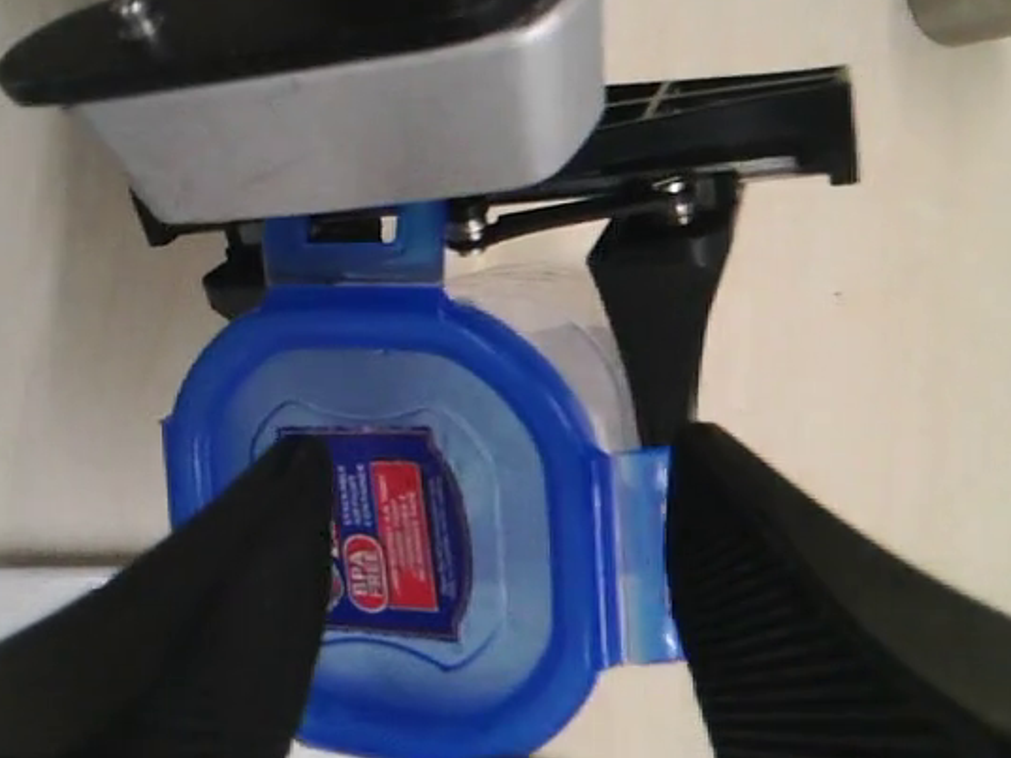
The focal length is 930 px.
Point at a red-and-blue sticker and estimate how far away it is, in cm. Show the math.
Position in the image: (403, 570)
Opposite edges: (361, 429), (414, 635)
Size in pixels = sqrt((414 - 361)^2 + (635 - 429)^2) = 213 px
Physical size ≈ 3.6 cm
Depth = focal length * physical size / size in pixels = 930 * 3.6 / 213 = 15.7 cm
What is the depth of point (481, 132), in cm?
12.2
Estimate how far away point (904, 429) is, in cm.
46.4
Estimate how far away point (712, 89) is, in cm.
17.2
